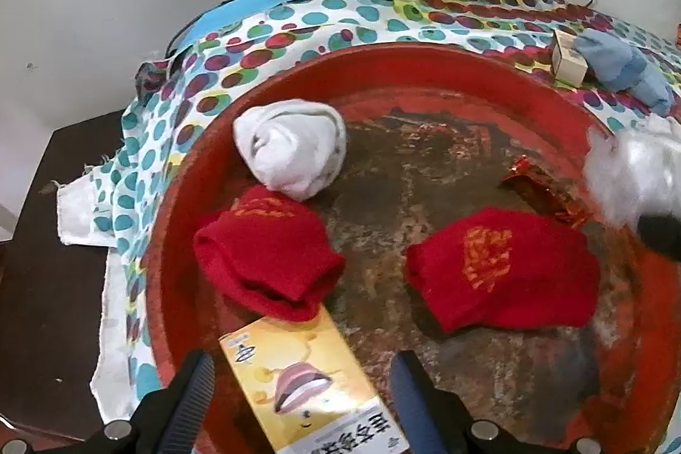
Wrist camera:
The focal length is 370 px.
Question: If this photo were flipped top-to-bottom, would the white sock ball be to the right or left of the red wrapper?
Answer: left

Question: If air were blown at the dark wooden stand near 52,262 from the outside inward toward the photo's middle, which way would the dark wooden stand near 52,262 be pushed, right or left?
Answer: right

Question: To keep a napkin apart from the dark wooden stand near 52,262, which side of the photo, left or right, should it be placed on?
Answer: right

Question: If the red wrapper were pushed directly away from the centre of the photo, which way would it move in the image, right or left?
Answer: right

